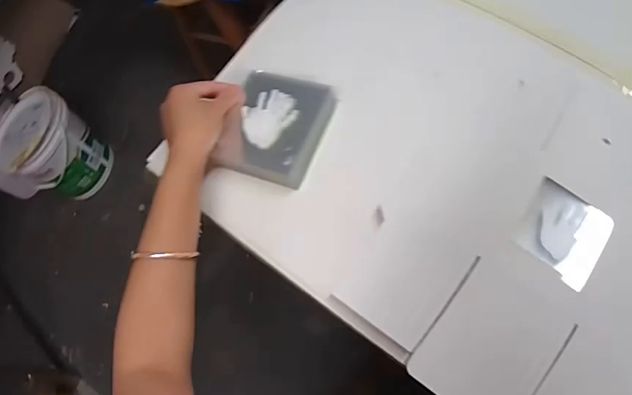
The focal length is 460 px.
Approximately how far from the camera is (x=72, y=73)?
5.968ft

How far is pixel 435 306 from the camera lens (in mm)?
393

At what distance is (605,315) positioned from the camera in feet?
1.16

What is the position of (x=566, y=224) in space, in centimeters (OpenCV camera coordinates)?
(23.6, 2.2, 38.1)

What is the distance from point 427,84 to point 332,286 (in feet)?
0.81

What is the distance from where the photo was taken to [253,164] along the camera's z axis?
1.628ft

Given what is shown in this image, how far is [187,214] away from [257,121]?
0.446 ft

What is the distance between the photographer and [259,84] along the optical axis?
0.51 metres

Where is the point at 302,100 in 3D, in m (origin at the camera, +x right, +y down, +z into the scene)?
(-0.014, -0.106, 0.490)

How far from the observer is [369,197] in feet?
1.50

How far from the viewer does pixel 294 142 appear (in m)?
0.48

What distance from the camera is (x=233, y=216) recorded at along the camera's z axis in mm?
500

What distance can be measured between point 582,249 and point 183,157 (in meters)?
0.39

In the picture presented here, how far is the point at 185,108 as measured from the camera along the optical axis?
461 mm

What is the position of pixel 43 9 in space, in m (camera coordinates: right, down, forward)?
(-1.345, -0.972, 1.845)
